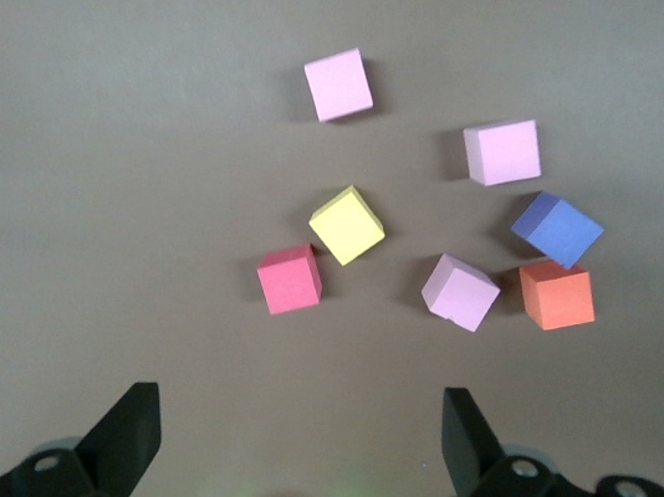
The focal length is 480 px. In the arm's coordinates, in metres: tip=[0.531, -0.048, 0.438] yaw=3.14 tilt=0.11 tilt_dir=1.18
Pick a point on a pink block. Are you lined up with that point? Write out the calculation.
Pink block: pixel (337, 81)
Spot straight below the gripper: (337, 219)
Offset right in the image ≈ 0.003 m
Offset up in the image ≈ 0.148 m
Image right, in the arm's axes = (cos(yaw), sin(yaw)) = (cos(3.14), sin(3.14)) = (-1.000, 0.002)
Image up, in the arm's axes = (-sin(yaw), cos(yaw)) = (-0.002, -1.000)
Move = offset right × image right + offset up × image up = 0.003 × (-1.000, 0.002) + 0.148 × (-0.002, -1.000) = (-0.003, -0.148) m
New position = tip + move = (0.531, -0.048) + (-0.003, -0.148) = (0.528, -0.196) m
Length of the move = √((-0.003)² + (-0.148)²) = 0.148 m
Lined up (within 0.02 m)? 0.148 ≥ 0.02, so no
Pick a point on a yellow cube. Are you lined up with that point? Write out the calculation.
Yellow cube: pixel (346, 224)
Spot straight below the gripper: (337, 219)
Offset right in the image ≈ 0.009 m
Offset up in the image ≈ -0.006 m
Image right, in the arm's axes = (cos(yaw), sin(yaw)) = (cos(3.14), sin(3.14)) = (-1.000, 0.002)
Image up, in the arm's axes = (-sin(yaw), cos(yaw)) = (-0.002, -1.000)
Move = offset right × image right + offset up × image up = 0.009 × (-1.000, 0.002) + (-0.006) × (-0.002, -1.000) = (-0.009, 0.006) m
New position = tip + move = (0.531, -0.048) + (-0.009, 0.006) = (0.522, -0.042) m
Length of the move = √((-0.009)² + 0.006²) = 0.011 m
Lined up (within 0.02 m)? 0.011 < 0.02, so yes
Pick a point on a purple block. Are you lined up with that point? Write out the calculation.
Purple block: pixel (459, 293)
Spot straight below the gripper: (337, 219)
Offset right in the image ≈ 0.138 m
Offset up in the image ≈ -0.089 m
Image right, in the arm's axes = (cos(yaw), sin(yaw)) = (cos(3.14), sin(3.14)) = (-1.000, 0.002)
Image up, in the arm's axes = (-sin(yaw), cos(yaw)) = (-0.002, -1.000)
Move = offset right × image right + offset up × image up = 0.138 × (-1.000, 0.002) + (-0.089) × (-0.002, -1.000) = (-0.138, 0.089) m
New position = tip + move = (0.531, -0.048) + (-0.138, 0.089) = (0.393, 0.041) m
Length of the move = √((-0.138)² + 0.089²) = 0.164 m
Lined up (within 0.02 m)? 0.164 ≥ 0.02, so no
